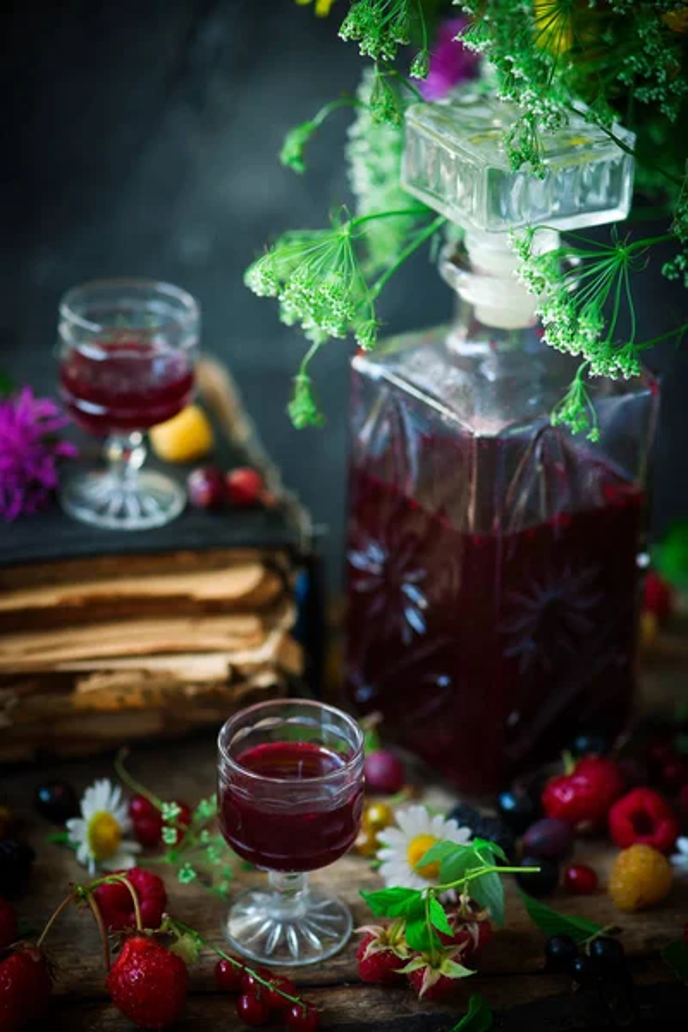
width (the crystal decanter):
9 centimetres
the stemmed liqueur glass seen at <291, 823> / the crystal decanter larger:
the crystal decanter
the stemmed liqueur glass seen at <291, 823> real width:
4 centimetres
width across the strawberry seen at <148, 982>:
2 centimetres
